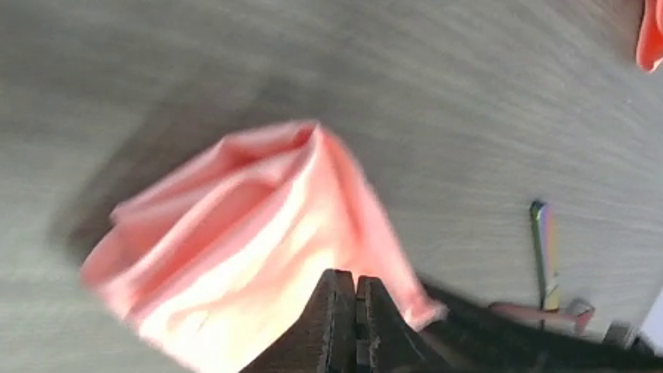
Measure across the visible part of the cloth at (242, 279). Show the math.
Actual span: about 8.0 cm
Edges: (142, 338), (378, 200)
Apparent span = sqrt((378 - 142)^2 + (338 - 200)^2) = 273 px
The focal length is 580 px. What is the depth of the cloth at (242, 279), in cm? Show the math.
Distance from the camera = focal length * actual span / apparent span = 580 * 8.0 / 273 = 17.0 cm
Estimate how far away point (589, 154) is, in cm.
39.5
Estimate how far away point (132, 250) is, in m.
0.166
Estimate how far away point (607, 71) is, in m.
0.355
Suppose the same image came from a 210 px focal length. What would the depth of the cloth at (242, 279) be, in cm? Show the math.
Distance from the camera = focal length * actual span / apparent span = 210 * 8.0 / 273 = 6.2 cm
